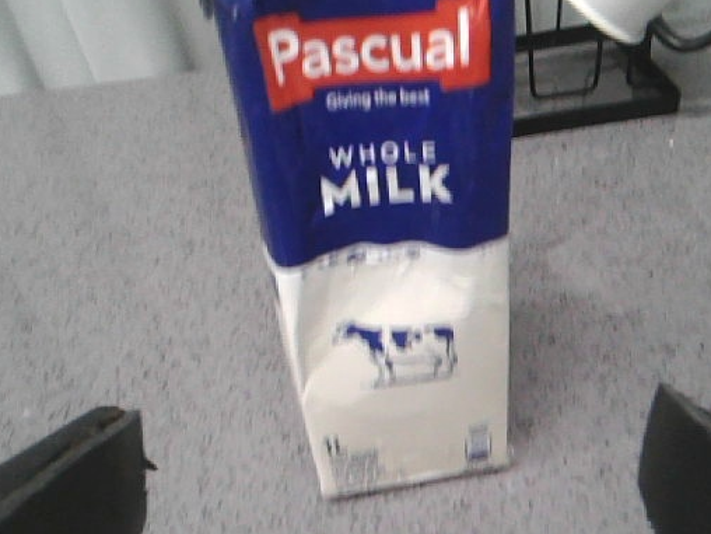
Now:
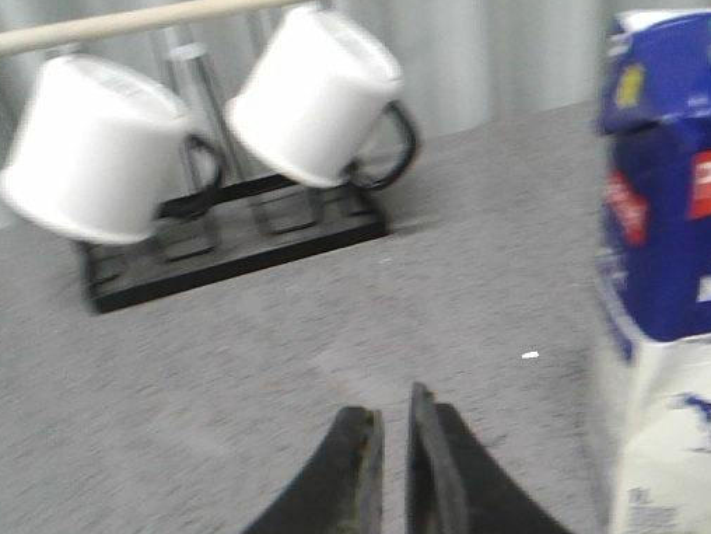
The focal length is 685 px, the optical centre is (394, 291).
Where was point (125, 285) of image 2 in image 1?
hidden
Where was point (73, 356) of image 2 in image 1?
hidden
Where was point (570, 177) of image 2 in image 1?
out of view
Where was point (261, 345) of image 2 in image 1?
[527, 218]
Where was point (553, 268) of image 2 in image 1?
out of view
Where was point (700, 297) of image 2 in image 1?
moved
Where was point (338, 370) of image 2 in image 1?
[622, 258]
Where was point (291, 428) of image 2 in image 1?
[570, 312]
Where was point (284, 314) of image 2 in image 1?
[553, 188]
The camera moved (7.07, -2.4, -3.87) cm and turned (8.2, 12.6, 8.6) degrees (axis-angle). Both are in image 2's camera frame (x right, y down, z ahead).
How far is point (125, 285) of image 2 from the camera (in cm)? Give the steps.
Match in image 1: hidden, so can't triangulate
Depth by eye ≈ 49.9 cm
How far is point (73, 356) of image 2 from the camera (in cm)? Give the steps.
Match in image 1: hidden, so can't triangulate
Depth by eye ≈ 44.7 cm
